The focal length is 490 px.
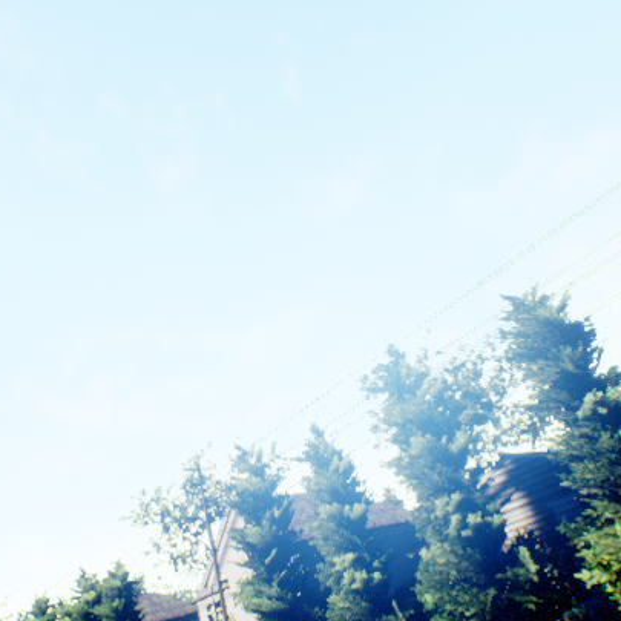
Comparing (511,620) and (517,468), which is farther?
(517,468)

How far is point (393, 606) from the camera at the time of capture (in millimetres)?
18171

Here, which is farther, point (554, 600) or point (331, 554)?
point (331, 554)

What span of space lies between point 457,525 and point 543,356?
649 centimetres

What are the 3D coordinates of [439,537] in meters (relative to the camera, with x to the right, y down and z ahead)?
(4.66, 8.39, 17.32)

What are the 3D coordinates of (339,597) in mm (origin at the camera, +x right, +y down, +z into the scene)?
(1198, 11957, 19393)

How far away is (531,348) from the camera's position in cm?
1597

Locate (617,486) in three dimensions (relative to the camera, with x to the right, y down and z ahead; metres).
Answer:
(8.88, 5.25, 14.04)

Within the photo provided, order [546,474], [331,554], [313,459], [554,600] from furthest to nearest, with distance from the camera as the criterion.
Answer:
[313,459] → [331,554] → [546,474] → [554,600]

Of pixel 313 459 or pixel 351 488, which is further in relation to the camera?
pixel 313 459

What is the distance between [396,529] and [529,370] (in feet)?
82.7

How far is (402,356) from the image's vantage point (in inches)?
800

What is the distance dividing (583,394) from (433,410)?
17.4 ft

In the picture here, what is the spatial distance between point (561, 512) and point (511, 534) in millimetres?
2275

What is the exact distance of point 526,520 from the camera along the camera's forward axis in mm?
19206

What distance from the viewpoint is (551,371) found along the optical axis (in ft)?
50.5

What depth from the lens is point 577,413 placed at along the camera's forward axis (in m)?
14.3

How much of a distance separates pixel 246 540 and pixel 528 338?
16538mm

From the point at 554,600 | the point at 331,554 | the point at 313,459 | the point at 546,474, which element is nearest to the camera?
the point at 554,600

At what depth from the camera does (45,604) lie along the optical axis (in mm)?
44299

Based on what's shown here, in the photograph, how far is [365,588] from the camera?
19.5 m

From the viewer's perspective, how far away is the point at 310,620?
2158cm

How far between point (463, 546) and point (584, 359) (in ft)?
24.1
